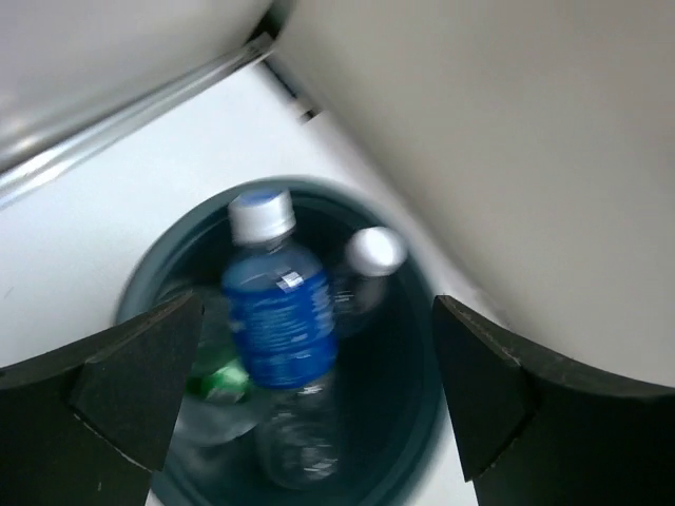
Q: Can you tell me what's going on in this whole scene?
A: A robot gripper's two dark fingers reach in from either side over a dark round bin holding several plastic bottles. One bottle with a blue label stands out in the middle. The bin sits on a white surface beside a pale, plain wall or panel.
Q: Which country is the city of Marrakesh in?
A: Marrakesh is in Morocco.
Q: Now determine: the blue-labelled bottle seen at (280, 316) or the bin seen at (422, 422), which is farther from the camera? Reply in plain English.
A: Comparing the blue-labelled bottle seen at (280, 316) with the bin seen at (422, 422), the object at greater depth is the bin.
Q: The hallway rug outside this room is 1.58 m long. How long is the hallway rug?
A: 1.58 m
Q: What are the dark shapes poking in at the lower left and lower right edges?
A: The gripper's fingers
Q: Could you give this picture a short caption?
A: Looking down at a gripper's view
